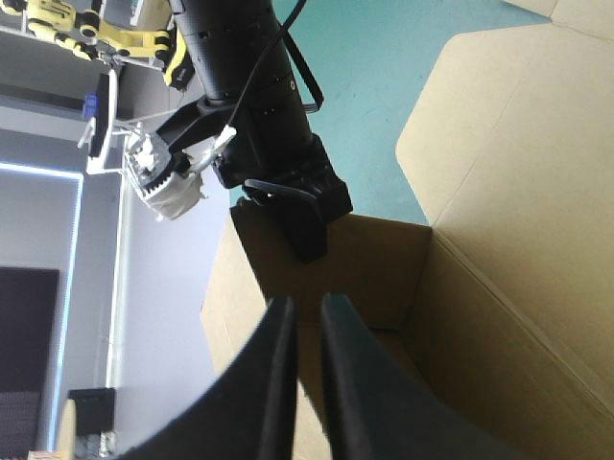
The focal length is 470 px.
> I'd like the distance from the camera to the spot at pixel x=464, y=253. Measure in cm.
The spot at pixel x=464, y=253 sits about 36.8 centimeters away.
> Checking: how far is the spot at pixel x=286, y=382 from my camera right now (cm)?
Close to 8.7 centimeters.
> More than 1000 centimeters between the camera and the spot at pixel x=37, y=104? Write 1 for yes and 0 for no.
0
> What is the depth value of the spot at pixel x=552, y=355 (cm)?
30.1 centimeters or so.
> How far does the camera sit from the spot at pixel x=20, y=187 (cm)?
Maybe 447.7 centimeters.
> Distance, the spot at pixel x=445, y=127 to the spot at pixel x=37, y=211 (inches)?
Roughly 191.3 inches in a straight line.
